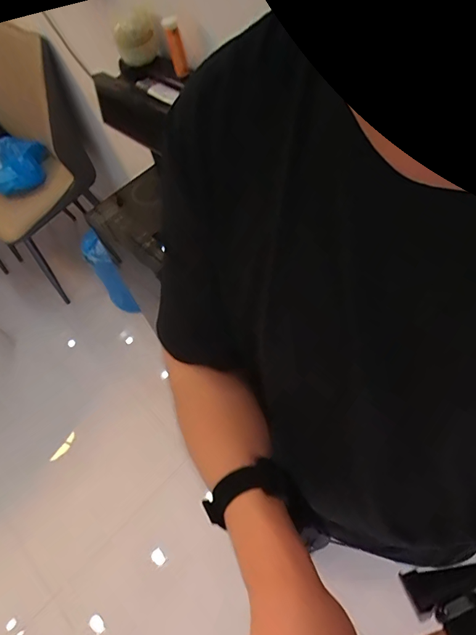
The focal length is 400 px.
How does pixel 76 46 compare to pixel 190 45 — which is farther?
pixel 76 46

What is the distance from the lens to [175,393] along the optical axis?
16.06 inches

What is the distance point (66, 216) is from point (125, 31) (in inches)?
49.86

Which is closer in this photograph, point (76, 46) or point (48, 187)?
point (76, 46)

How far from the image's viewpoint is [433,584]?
365 mm

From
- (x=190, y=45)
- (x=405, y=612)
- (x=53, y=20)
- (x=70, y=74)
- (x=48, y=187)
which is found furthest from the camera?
(x=48, y=187)

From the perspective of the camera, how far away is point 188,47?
30.46 inches

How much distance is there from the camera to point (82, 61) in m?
1.211

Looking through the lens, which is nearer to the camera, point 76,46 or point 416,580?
point 416,580

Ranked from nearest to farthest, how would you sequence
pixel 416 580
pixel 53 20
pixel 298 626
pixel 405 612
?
1. pixel 298 626
2. pixel 416 580
3. pixel 405 612
4. pixel 53 20

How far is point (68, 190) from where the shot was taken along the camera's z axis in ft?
4.836

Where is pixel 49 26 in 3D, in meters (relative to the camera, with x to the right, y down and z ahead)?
(-0.540, -0.836, 1.145)

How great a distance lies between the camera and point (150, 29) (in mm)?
808

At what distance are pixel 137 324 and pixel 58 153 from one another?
3.377 ft

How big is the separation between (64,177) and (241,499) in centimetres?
149.1

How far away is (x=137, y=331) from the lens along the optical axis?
89.53 inches

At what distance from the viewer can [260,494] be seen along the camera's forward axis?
1.074 ft

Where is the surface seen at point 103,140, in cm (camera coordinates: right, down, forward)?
(-53.7, -70.8, 159.9)

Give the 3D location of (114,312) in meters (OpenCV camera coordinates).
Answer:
(-0.620, -0.026, 2.003)

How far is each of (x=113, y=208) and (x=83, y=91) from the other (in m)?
0.610

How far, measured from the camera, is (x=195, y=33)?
0.768m

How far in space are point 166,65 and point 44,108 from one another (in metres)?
1.014

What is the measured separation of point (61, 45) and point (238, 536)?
1.501m
